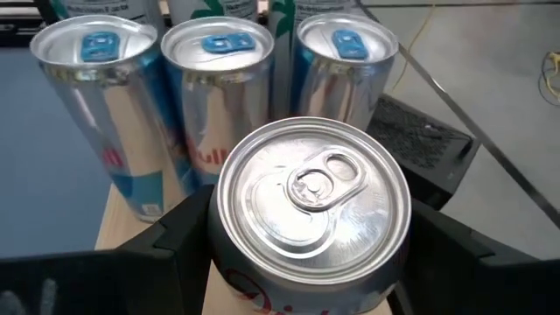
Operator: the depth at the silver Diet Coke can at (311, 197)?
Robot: 8.2 cm.
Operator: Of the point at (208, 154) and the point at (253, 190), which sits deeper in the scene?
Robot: The point at (208, 154).
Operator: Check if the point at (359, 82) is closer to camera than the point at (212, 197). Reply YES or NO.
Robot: NO.
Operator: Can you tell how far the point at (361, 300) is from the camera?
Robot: 7.7 cm.
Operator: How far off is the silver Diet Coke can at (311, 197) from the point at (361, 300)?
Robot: 3.1 cm.
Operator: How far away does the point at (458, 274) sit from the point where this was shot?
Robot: 6.9 cm.
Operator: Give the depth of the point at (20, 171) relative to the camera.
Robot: 30.6 cm.
